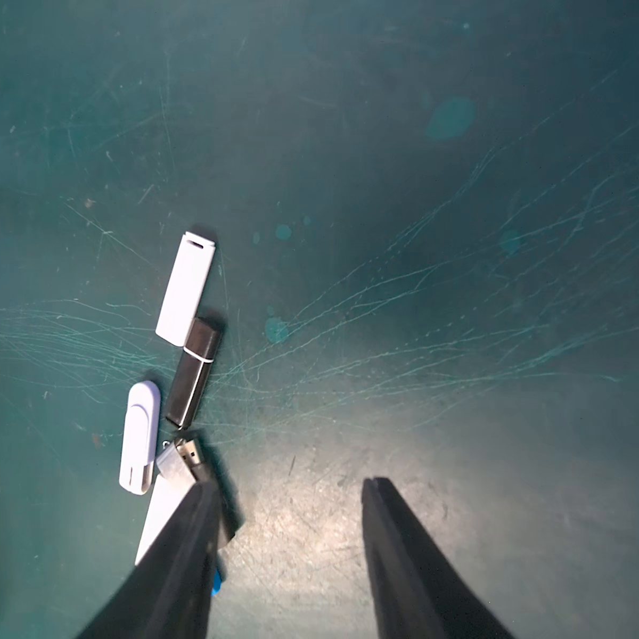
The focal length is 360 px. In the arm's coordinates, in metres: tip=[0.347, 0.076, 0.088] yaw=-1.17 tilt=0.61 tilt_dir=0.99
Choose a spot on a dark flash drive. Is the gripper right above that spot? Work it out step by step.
Dark flash drive: pixel (202, 340)
Where the gripper would land: (345, 425)
Error right in the picture ≈ -0.075 m
Error up in the picture ≈ 0.036 m
Picture right, in the arm's axes = (cos(yaw), sin(yaw)) = (cos(-1.17), sin(-1.17)) = (0.390, -0.921)
Picture up, in the arm's axes = (-sin(yaw), cos(yaw)) = (0.921, 0.390)
Move = error right × picture right + error up × picture up = -0.075 × (0.390, -0.921) + 0.036 × (0.921, 0.390) = (0.004, 0.083) m
Target = tip + move = (0.347, 0.076) + (0.004, 0.083) = (0.351, 0.159) m
Distance to move = √(0.004² + 0.083²) = 0.083 m
Lined up (within 0.02 m)? 0.083 ≥ 0.02, so no
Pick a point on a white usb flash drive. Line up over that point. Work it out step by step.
White usb flash drive: pixel (191, 267)
Where the gripper would land: (345, 425)
Error right in the picture ≈ -0.083 m
Error up in the picture ≈ 0.072 m
Picture right, in the arm's axes = (cos(yaw), sin(yaw)) = (cos(-1.17), sin(-1.17)) = (0.390, -0.921)
Picture up, in the arm's axes = (-sin(yaw), cos(yaw)) = (0.921, 0.390)
Move = error right × picture right + error up × picture up = -0.083 × (0.390, -0.921) + 0.072 × (0.921, 0.390) = (0.034, 0.105) m
Target = tip + move = (0.347, 0.076) + (0.034, 0.105) = (0.381, 0.181) m
Distance to move = √(0.034² + 0.105²) = 0.110 m
Lined up before the move (within 0.02 m)? 0.110 ≥ 0.02, so no
